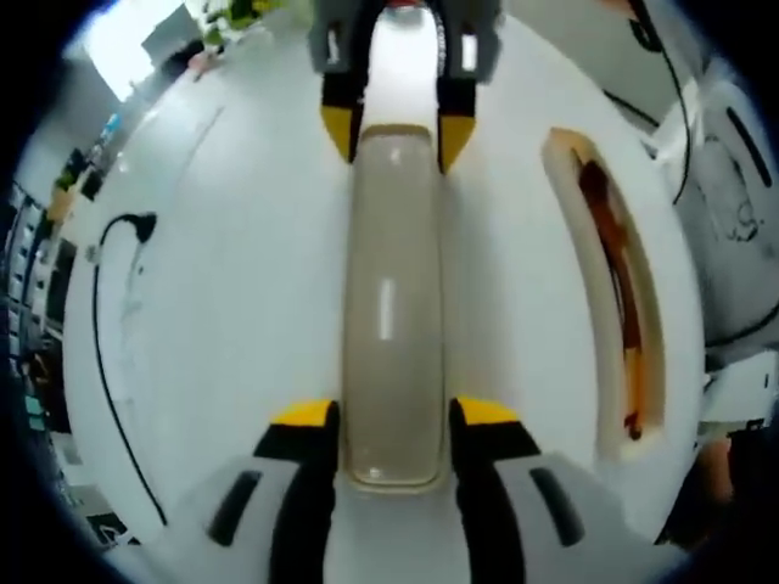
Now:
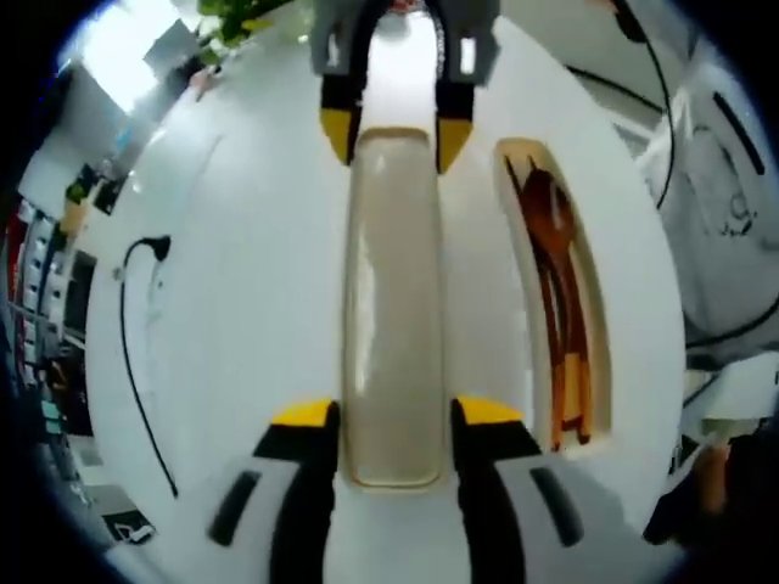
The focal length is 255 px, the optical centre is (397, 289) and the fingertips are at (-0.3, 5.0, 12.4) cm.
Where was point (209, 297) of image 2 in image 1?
[200, 292]
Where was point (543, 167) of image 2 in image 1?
[588, 161]
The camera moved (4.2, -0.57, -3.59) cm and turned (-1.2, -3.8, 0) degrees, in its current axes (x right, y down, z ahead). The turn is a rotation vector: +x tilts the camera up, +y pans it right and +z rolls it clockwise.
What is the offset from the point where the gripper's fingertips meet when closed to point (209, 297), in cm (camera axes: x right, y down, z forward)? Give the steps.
Same point in image 1: (200, 292)
Lens distortion: too large to triangulate
Depth ≈ 19.8 cm
Right of the camera ≈ -18.1 cm
Down from the camera ≈ 0.8 cm
From the fingertips = (right, down, depth) − fingertips = (-18.1, 0.8, 19.8) − (-0.3, 5.0, 12.4) = (-17.8, -4.2, 7.4) cm
Between the fingers? no
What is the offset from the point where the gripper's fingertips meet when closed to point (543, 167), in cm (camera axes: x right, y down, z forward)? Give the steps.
Same point in image 1: (588, 161)
Lens distortion: too large to triangulate
Depth ≈ 17.0 cm
Right of the camera ≈ 12.3 cm
Down from the camera ≈ -10.3 cm
From the fingertips = (right, down, depth) − fingertips = (12.3, -10.3, 17.0) − (-0.3, 5.0, 12.4) = (12.6, -15.3, 4.6) cm
Between the fingers? no
